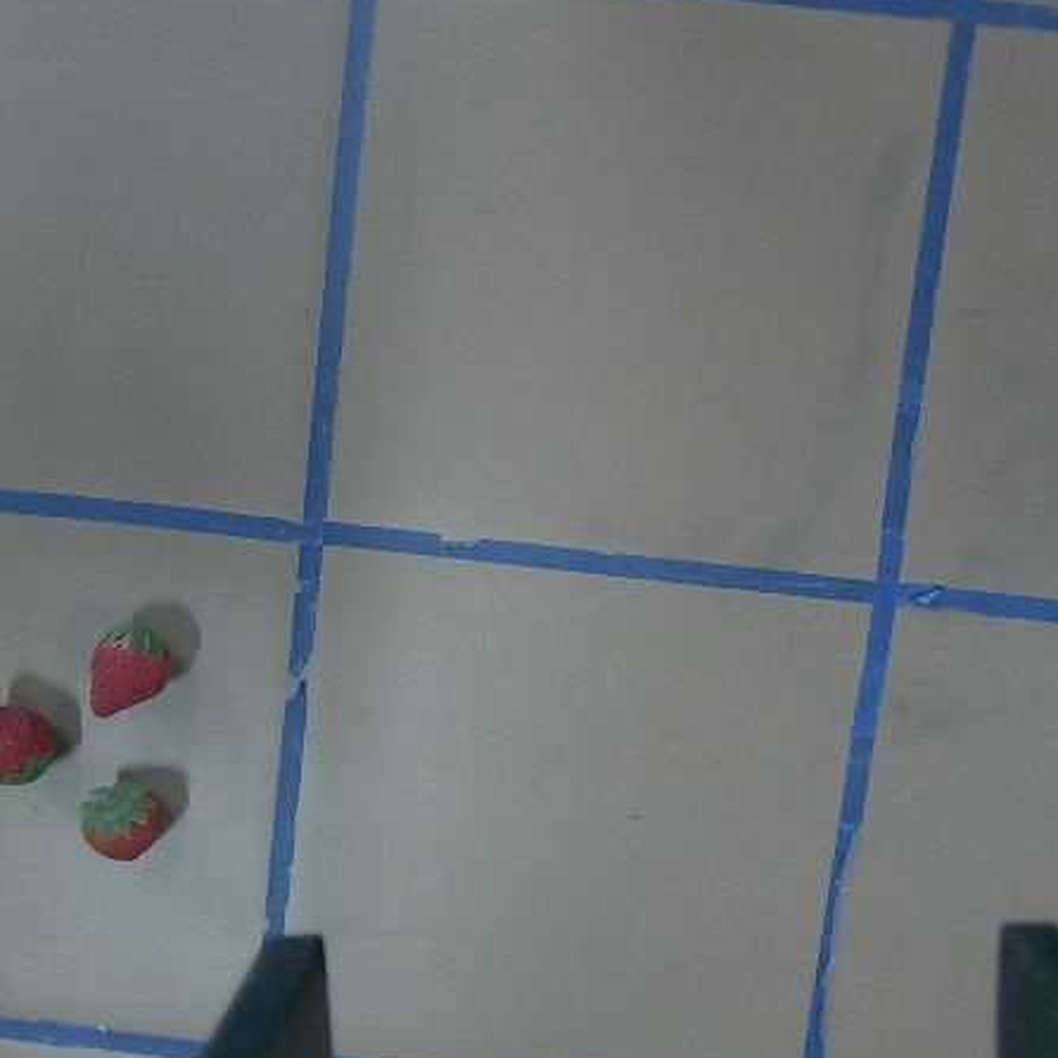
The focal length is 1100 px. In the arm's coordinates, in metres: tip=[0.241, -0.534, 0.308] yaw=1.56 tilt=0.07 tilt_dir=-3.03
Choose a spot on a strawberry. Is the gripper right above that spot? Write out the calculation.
Strawberry: pixel (13, 743)
Spot straight below the gripper: (616, 668)
Gap right in the image ~ -0.247 m
Gap up in the image ~ -0.021 m
Image right, in the arm's axes = (cos(yaw), sin(yaw)) = (cos(1.56), sin(1.56)) = (0.011, 1.000)
Image up, in the arm's axes = (-sin(yaw), cos(yaw)) = (-1.000, 0.011)
Move = gap right * image right + gap up * image up = -0.247 * (0.011, 1.000) + (-0.021) * (-1.000, 0.011) = (0.018, -0.247) m
Goal = tip + move = (0.241, -0.534) + (0.018, -0.247) = (0.259, -0.781) m
Distance to move = sqrt(0.018**2 + (-0.247)**2) = 0.248 m
Lined up (within 0.02 m)? 0.248 >= 0.02, so no
